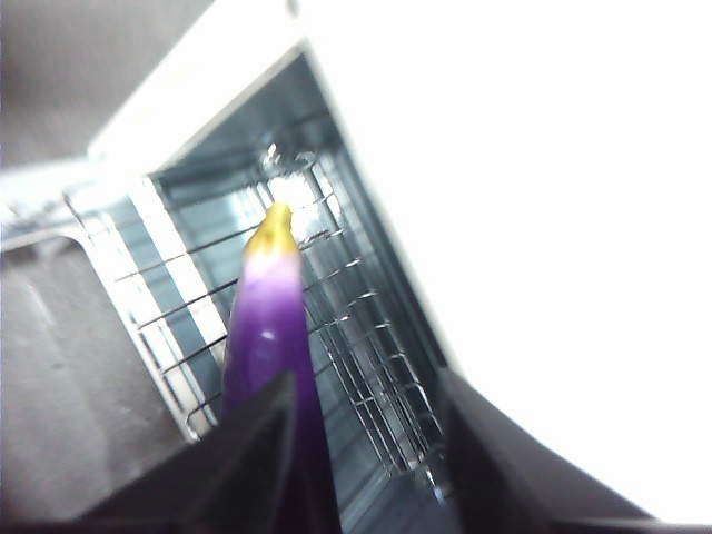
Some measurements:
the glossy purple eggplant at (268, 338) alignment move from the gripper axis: left 4.3 cm; down 3.9 cm
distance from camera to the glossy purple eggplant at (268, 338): 22.3 cm
